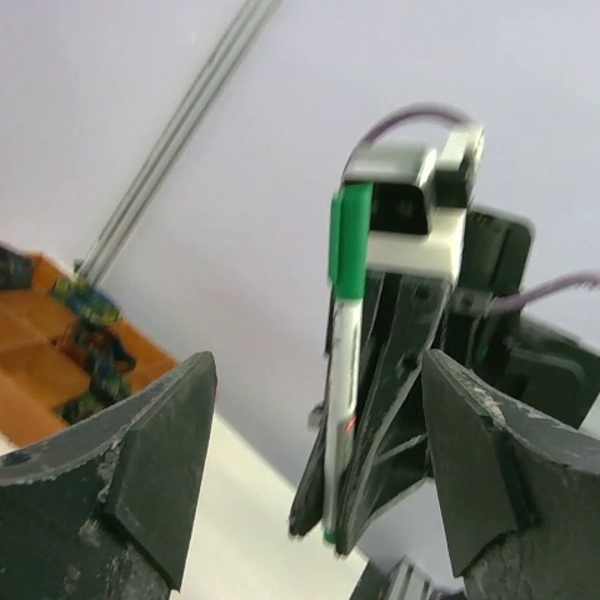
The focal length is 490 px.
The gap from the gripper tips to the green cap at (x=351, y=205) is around fifty-six millimetres.
